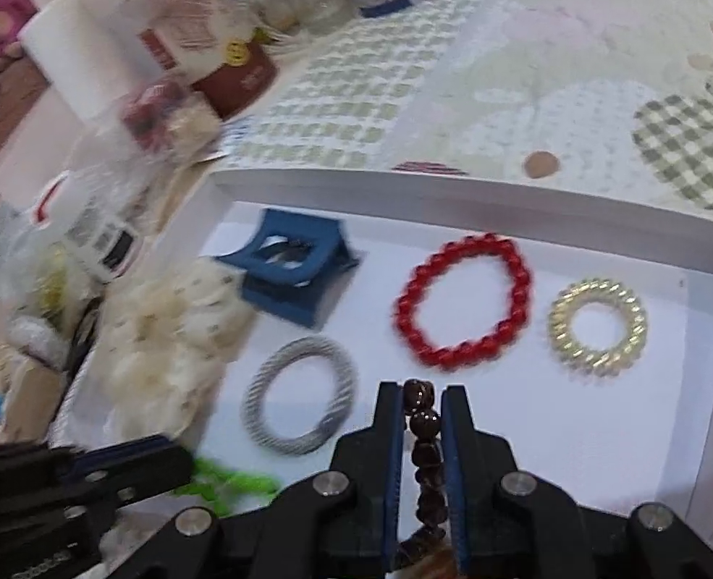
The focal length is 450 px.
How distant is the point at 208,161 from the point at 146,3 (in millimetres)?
184

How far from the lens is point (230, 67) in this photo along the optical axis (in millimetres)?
414

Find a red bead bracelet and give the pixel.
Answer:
(465, 302)

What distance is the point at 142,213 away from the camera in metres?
0.388

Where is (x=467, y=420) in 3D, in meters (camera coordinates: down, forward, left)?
(0.032, 0.102, -0.026)

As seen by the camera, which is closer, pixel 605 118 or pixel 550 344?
pixel 550 344

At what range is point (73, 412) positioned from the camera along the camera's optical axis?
0.834 feet

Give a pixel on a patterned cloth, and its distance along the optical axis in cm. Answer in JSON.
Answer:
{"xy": [688, 78], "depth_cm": 20.6}

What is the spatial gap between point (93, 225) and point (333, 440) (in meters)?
0.271

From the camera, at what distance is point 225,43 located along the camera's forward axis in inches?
15.65

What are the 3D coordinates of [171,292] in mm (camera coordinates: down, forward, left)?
(2, 257, 115)

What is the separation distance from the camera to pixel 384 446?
95 mm

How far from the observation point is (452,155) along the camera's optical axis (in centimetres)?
25.7

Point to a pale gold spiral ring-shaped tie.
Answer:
(596,329)

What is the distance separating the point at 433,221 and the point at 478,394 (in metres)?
0.097

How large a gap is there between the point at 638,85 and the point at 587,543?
280mm

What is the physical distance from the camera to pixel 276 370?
0.734ft

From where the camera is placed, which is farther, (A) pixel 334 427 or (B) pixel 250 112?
(B) pixel 250 112

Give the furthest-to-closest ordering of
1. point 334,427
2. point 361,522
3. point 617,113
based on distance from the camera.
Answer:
point 617,113 → point 334,427 → point 361,522

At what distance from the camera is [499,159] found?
0.785ft
